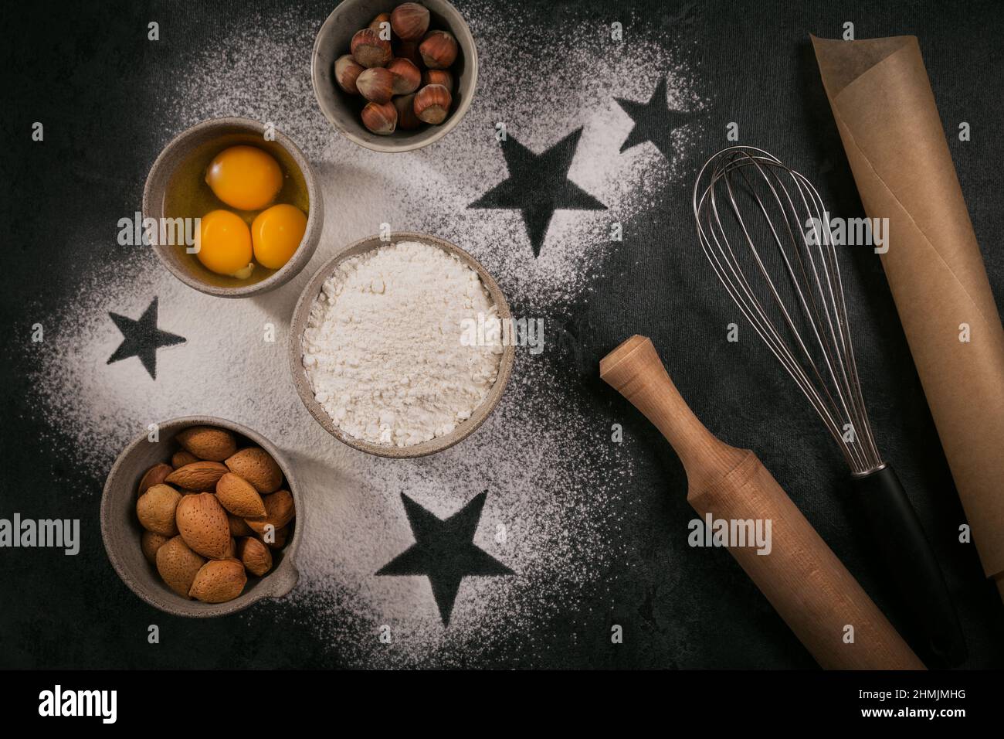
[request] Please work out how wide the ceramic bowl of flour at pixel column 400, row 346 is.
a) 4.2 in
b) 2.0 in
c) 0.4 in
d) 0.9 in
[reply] a)
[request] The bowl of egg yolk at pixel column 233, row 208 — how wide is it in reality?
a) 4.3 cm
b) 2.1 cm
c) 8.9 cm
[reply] c)
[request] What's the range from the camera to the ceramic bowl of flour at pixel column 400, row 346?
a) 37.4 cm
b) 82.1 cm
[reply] a)
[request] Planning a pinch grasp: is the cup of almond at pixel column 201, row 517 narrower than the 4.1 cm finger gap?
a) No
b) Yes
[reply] a)
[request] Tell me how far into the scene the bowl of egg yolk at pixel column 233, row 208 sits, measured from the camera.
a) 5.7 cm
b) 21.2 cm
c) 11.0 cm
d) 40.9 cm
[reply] d)
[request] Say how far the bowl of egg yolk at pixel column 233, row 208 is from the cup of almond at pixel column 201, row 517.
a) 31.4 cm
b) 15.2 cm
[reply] b)
